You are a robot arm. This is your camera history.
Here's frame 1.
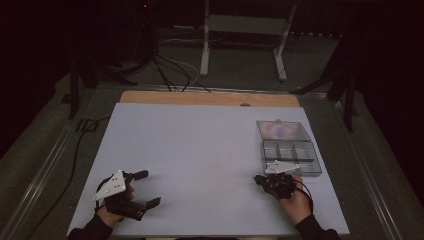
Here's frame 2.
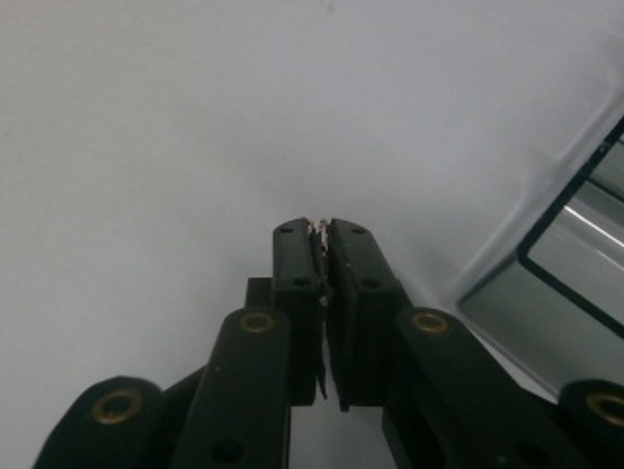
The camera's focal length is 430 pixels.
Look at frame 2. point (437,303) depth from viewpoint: 12.5 centimetres.
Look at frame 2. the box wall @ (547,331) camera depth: 12.4 centimetres.
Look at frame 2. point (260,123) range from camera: 15.0 centimetres.
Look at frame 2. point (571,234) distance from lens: 13.6 centimetres.
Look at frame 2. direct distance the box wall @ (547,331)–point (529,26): 12.6 centimetres.
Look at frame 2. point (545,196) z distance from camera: 14.3 centimetres.
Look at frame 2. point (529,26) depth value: 17.9 centimetres.
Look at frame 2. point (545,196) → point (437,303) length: 5.4 centimetres.
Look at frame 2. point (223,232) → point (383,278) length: 6.7 centimetres.
